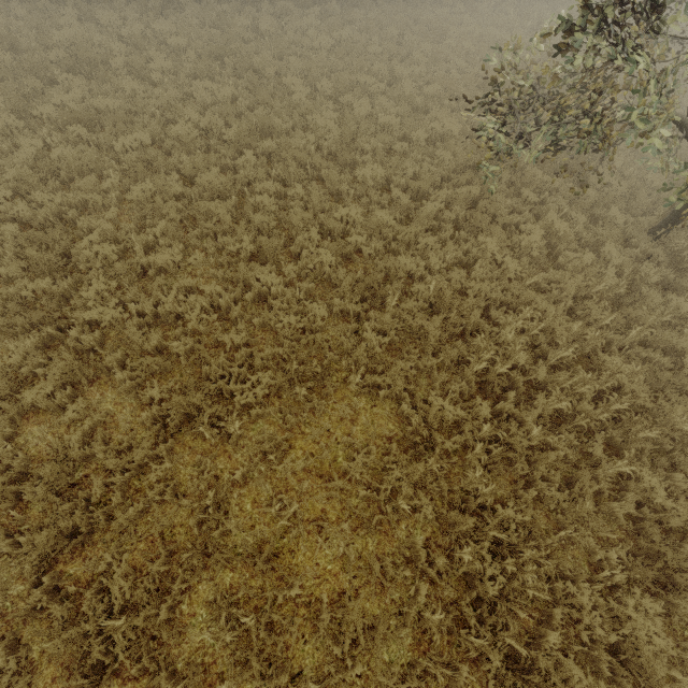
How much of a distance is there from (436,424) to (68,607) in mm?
5454

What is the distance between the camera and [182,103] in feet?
33.0

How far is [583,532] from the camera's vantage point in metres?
4.89

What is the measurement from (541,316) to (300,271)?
4892 mm

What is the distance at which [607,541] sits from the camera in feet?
17.2

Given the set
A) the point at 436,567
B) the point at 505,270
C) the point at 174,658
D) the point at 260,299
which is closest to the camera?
the point at 174,658

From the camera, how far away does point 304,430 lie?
18.5 feet

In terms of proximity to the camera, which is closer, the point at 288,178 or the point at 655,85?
the point at 655,85

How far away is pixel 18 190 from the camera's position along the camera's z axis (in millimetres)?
7680

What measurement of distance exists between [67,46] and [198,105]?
5.54 m

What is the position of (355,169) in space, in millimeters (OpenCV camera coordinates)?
(318, -4915, 9680)

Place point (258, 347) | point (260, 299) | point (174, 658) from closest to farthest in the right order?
point (174, 658), point (258, 347), point (260, 299)

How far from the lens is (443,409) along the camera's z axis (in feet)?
19.6

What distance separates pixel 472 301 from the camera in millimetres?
6785

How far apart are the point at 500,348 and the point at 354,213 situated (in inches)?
168

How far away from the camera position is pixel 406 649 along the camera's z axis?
432 centimetres

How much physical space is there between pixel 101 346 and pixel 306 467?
13.7 feet

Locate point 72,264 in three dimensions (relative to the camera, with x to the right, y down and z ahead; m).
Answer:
(-5.33, -1.55, 6.75)

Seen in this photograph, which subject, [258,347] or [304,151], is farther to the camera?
[304,151]

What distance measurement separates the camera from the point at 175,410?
520 cm

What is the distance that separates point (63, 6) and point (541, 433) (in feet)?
66.3

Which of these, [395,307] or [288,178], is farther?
[288,178]

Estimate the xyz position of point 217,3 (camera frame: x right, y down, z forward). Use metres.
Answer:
(-5.22, -14.06, 14.21)
